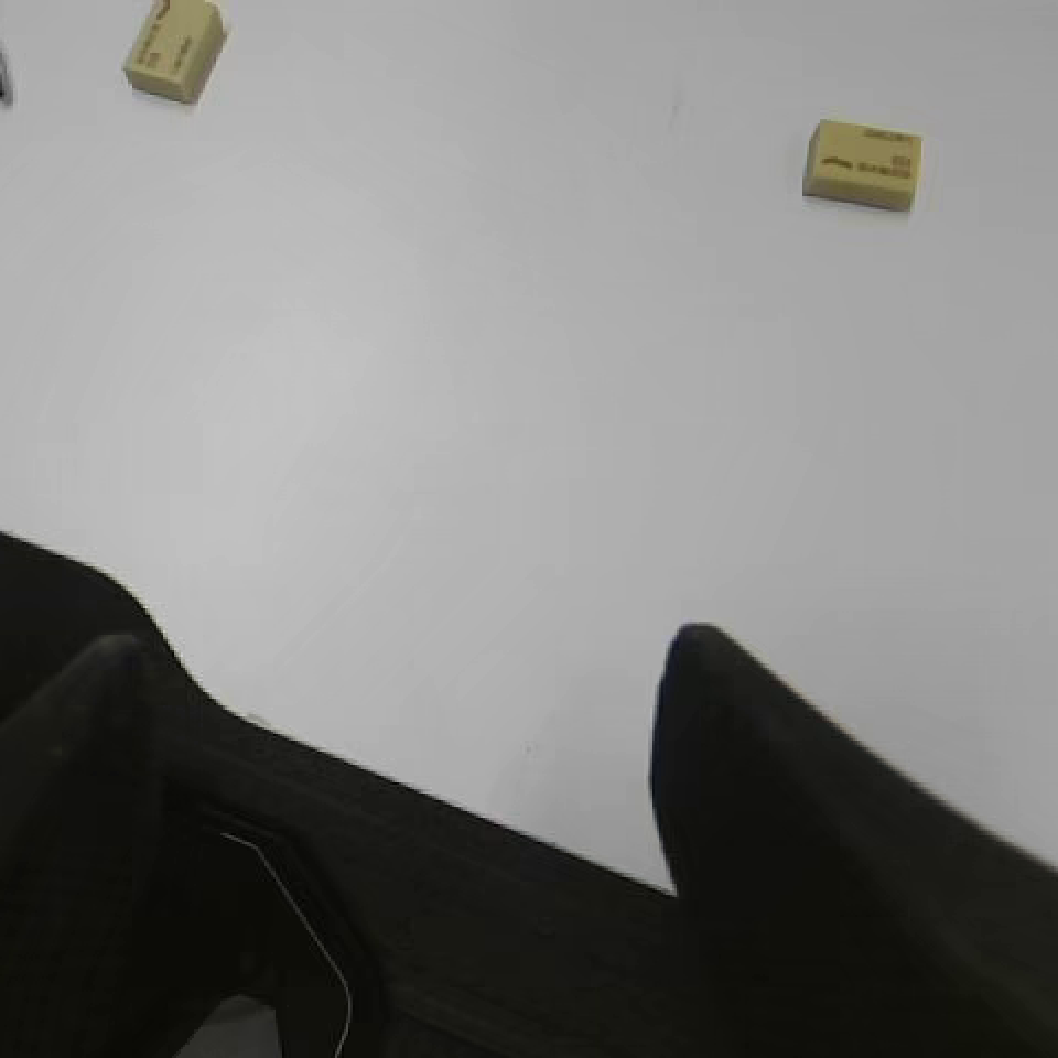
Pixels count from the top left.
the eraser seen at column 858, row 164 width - 2.2cm
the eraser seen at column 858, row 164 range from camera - 33.8cm
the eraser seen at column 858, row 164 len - 3.2cm
